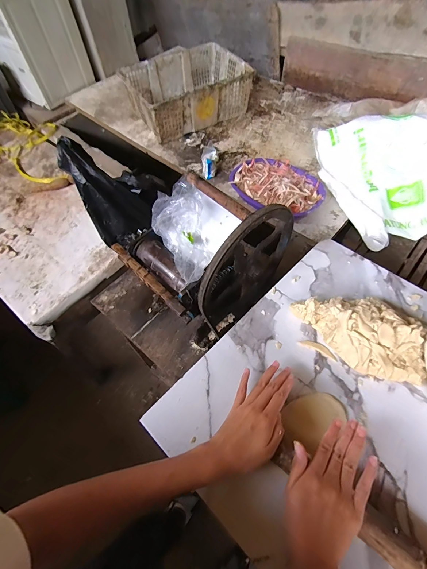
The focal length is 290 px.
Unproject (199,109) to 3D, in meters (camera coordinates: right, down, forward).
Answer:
(-0.054, -0.688, 1.144)

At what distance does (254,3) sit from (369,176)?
982 millimetres

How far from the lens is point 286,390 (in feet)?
1.333

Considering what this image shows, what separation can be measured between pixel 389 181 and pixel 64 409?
150.7 centimetres

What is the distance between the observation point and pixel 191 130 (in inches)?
47.56

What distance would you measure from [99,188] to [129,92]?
65.2 centimetres

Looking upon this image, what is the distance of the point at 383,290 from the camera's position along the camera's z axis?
531mm

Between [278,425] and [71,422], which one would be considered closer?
[278,425]

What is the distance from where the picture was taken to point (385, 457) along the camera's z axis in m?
0.387

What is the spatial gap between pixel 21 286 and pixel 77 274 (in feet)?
0.564

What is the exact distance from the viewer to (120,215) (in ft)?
2.810

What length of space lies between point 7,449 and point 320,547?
53.61 inches

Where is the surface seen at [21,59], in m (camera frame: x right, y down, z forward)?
(-0.804, -0.942, 1.215)

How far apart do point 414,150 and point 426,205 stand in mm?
162

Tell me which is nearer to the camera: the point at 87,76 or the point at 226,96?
the point at 226,96

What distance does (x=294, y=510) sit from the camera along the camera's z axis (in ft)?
1.064

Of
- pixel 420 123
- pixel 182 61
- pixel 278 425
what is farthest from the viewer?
pixel 182 61

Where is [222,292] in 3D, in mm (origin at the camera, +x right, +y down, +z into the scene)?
(18, 15, 571)

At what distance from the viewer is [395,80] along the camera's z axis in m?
1.156

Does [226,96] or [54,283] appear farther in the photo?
[226,96]

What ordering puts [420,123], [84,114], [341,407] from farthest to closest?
[84,114] → [420,123] → [341,407]

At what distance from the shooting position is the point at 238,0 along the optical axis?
49.89 inches

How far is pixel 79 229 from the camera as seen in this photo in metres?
0.989
